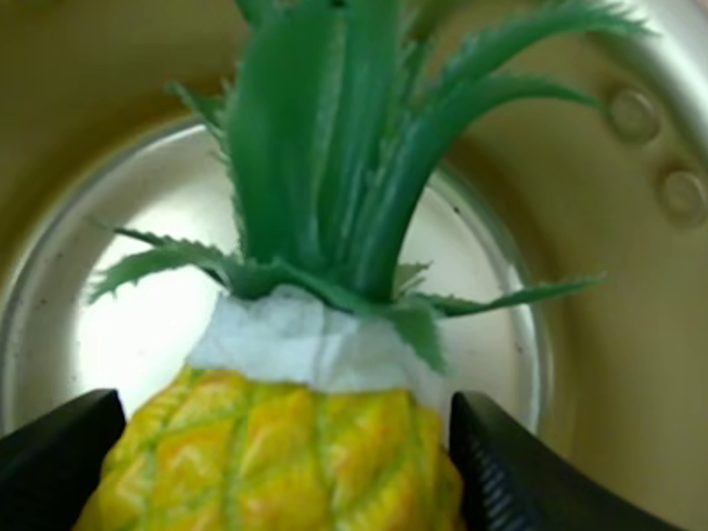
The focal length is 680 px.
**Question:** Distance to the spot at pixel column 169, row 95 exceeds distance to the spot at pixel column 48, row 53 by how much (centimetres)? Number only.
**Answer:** 2.3

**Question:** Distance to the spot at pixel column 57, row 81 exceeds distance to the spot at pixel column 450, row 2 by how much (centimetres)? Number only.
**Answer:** 2.2

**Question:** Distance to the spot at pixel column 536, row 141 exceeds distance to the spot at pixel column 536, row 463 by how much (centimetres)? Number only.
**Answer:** 3.6

